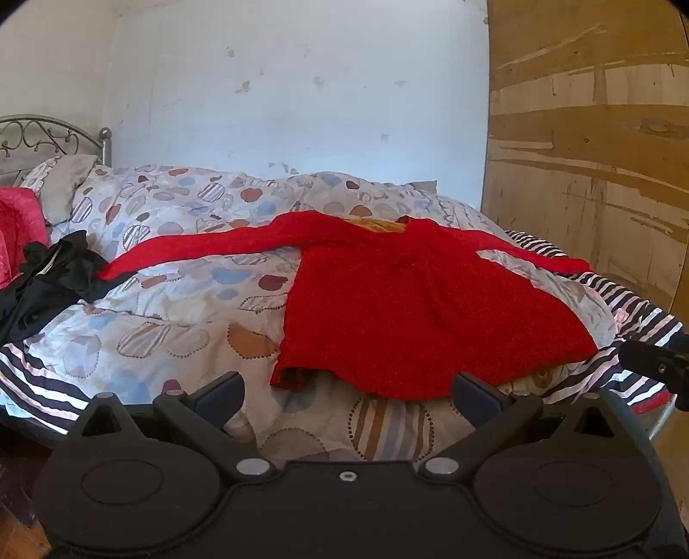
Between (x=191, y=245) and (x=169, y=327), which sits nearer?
(x=169, y=327)

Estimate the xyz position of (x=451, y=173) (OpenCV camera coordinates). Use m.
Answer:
(0.580, -0.691, 1.649)

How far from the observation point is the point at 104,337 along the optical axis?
0.325 metres

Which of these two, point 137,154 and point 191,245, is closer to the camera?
point 191,245

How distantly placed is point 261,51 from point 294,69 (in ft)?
0.732

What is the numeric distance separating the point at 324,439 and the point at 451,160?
1724mm

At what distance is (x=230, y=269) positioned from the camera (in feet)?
1.598

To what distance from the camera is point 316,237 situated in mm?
601

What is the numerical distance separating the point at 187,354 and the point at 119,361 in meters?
0.103

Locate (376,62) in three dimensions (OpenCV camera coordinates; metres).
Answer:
(0.151, -1.258, 1.386)

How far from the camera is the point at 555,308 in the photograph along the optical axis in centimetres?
34.5

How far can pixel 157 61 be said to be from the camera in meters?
1.249

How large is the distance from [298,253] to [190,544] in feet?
1.909

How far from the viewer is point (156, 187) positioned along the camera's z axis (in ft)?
2.376

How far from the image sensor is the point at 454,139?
5.153 feet

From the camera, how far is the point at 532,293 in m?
0.390

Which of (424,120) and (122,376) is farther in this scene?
(424,120)

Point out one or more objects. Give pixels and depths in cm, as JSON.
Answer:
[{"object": "wooden wardrobe", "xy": [603, 151], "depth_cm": 73.4}, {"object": "red long-sleeved garment", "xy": [414, 301], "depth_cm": 40.4}, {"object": "patterned duvet", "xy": [181, 293], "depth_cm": 42.1}]
